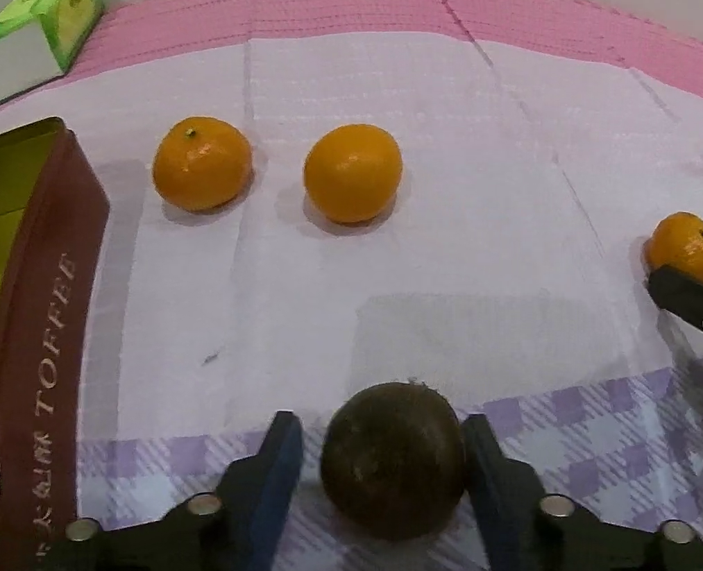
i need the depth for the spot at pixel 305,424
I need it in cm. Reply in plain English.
About 12.7 centimetres from the camera.

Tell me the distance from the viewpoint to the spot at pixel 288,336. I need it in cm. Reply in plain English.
I'd say 14.2 centimetres.

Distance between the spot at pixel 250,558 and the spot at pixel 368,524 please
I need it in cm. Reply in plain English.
About 4.1 centimetres.

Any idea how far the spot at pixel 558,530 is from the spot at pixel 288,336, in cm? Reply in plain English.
About 10.3 centimetres, straight-line.

